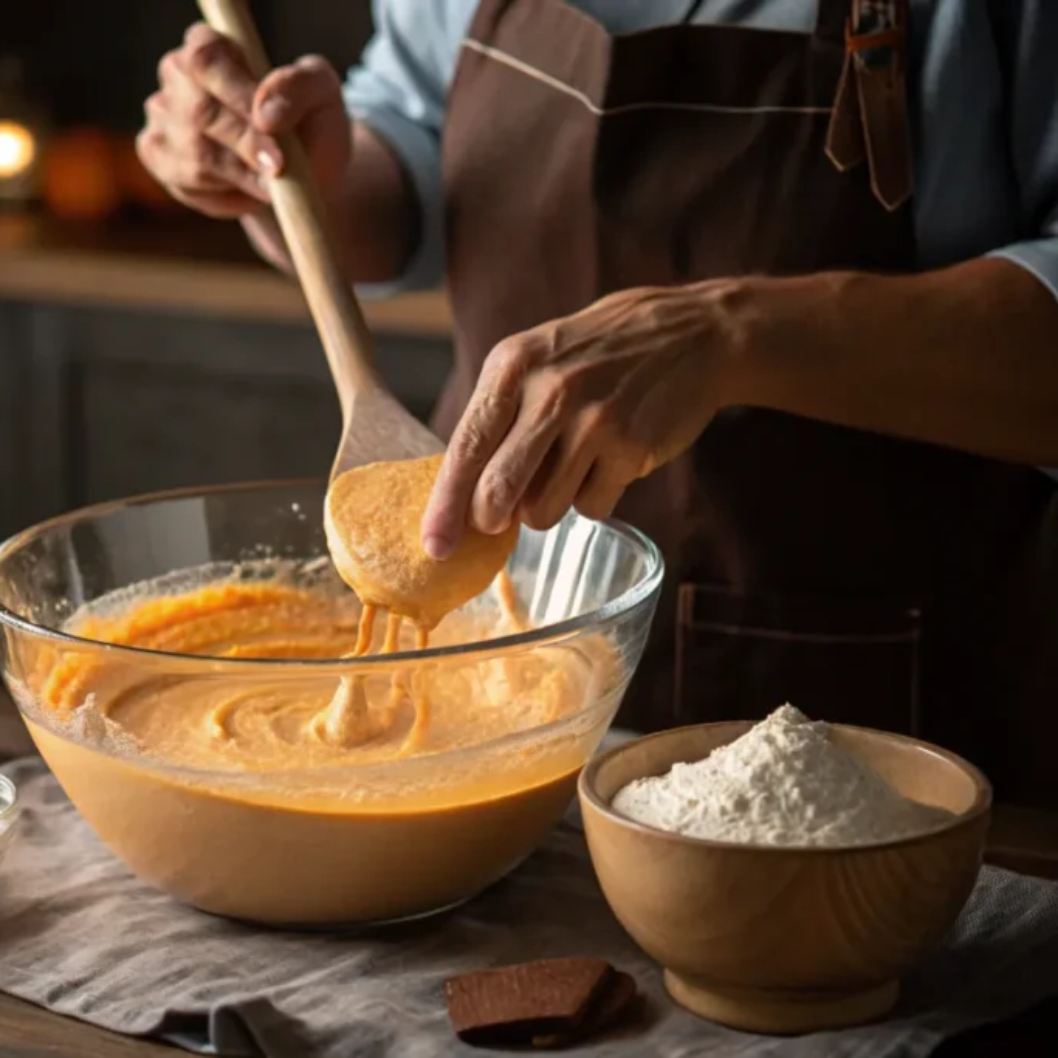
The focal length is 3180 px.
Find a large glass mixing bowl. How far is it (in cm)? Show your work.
Position in the image: (312, 796)
Edges: (2, 673), (601, 735)
Size in pixels = √((601 - 2)² + (735 - 673)²) = 602 px
Physical size ≈ 25.7 cm
Distance from the camera = focal length × physical size / size in pixels = 3180 × 25.7 / 602 = 135.8 cm
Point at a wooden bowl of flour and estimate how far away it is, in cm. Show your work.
Position in the image: (786, 896)
Edges: (601, 888), (973, 885)
Size in pixels = √((973 - 601)² + (888 - 885)²) = 372 px
Physical size ≈ 14.3 cm
Distance from the camera = focal length × physical size / size in pixels = 3180 × 14.3 / 372 = 122.2 cm
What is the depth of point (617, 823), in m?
1.23
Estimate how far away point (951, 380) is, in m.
1.54
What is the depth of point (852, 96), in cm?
160.4
